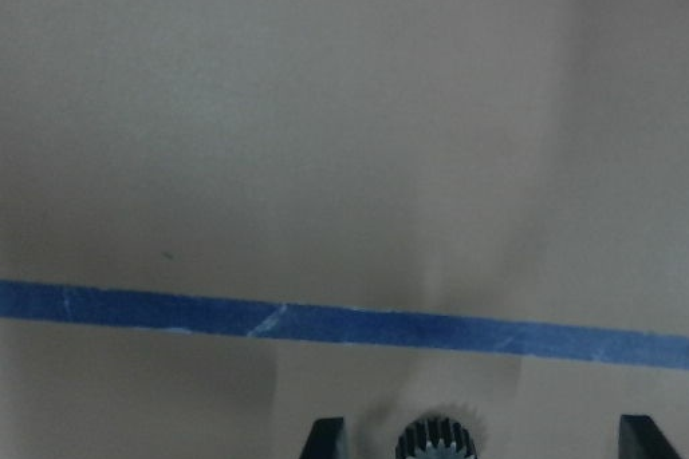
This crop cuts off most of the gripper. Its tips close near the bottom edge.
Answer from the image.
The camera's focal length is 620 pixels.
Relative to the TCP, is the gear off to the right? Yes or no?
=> No.
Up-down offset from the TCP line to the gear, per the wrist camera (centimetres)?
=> 0.2 down
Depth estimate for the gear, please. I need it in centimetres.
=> 16.0
